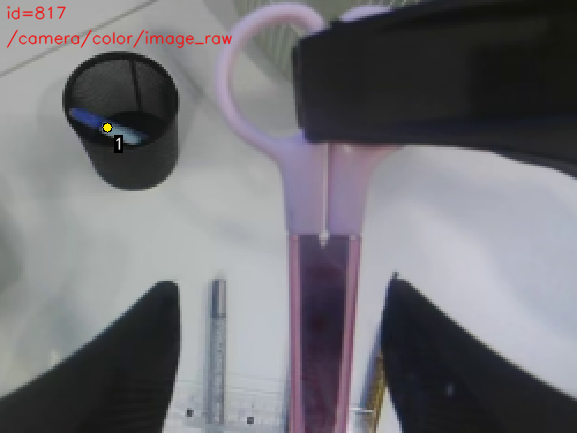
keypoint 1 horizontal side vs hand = left
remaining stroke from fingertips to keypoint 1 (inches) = 8.9
